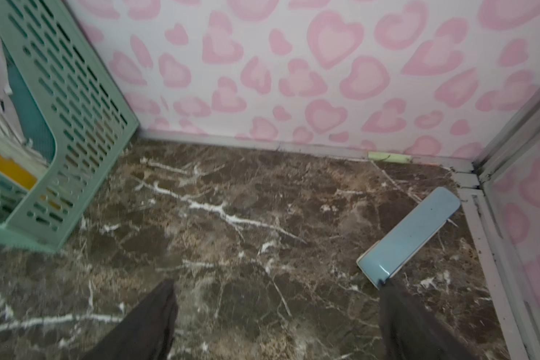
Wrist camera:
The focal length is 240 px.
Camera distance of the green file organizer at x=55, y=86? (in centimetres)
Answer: about 34.6 cm
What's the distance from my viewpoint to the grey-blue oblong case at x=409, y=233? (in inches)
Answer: about 12.0 in
